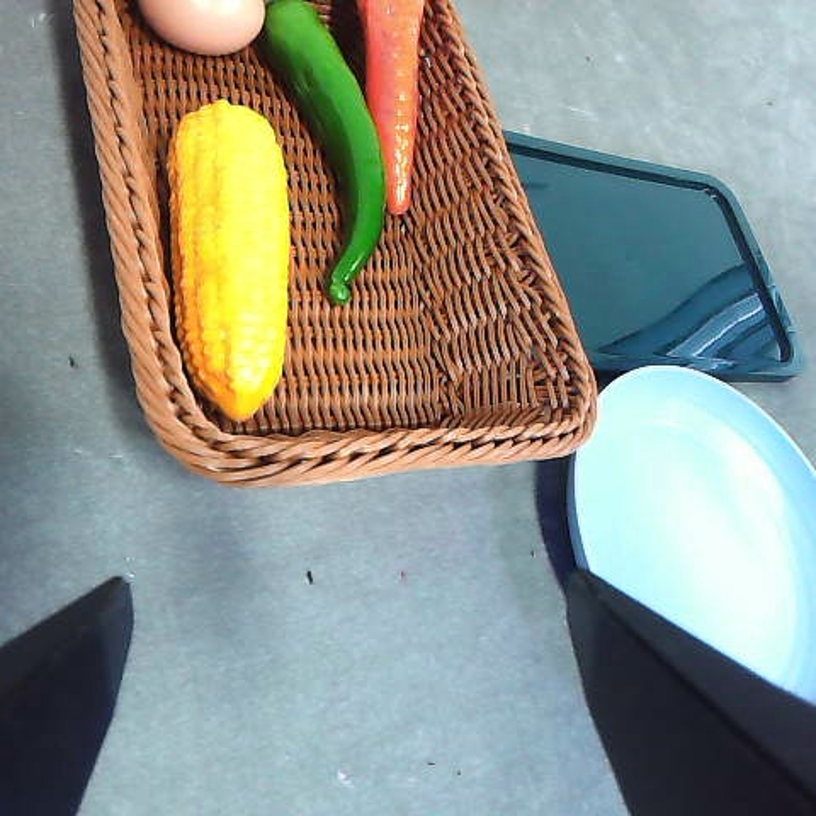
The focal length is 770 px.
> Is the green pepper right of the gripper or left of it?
left
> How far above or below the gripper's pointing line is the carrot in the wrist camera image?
up by 4.2 inches
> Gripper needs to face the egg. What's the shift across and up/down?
left by 2.7 inches, up by 4.4 inches
